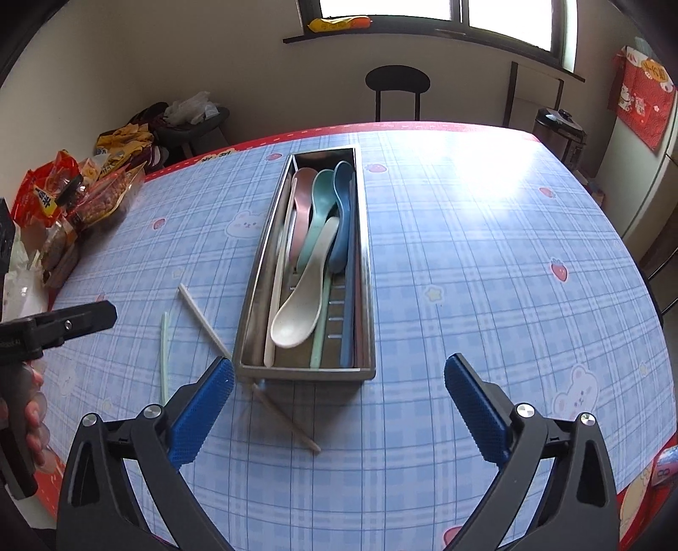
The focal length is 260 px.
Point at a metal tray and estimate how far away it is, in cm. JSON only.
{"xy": [349, 154], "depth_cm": 31.3}
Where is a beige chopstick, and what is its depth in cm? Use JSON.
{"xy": [259, 395], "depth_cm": 18.4}
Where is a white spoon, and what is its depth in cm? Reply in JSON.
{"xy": [295, 320], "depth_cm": 20.6}
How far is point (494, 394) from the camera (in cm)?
7.2
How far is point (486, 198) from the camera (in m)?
0.285
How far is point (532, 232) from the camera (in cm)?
24.5
